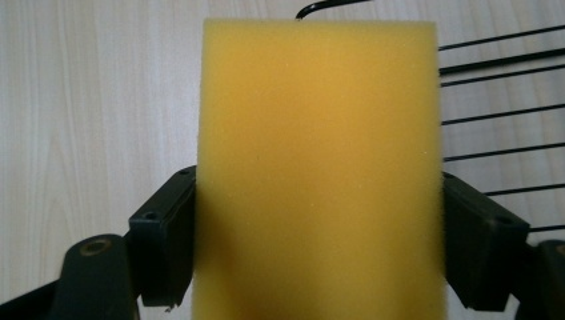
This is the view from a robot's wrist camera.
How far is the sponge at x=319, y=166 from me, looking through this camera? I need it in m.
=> about 0.075 metres
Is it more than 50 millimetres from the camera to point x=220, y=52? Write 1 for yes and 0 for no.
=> 1
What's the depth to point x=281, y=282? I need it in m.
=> about 0.073 metres
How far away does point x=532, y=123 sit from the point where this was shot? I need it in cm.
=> about 16.0 centimetres
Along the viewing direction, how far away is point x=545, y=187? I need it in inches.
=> about 6.2 inches
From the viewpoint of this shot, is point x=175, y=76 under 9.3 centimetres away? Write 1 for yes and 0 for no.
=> 0
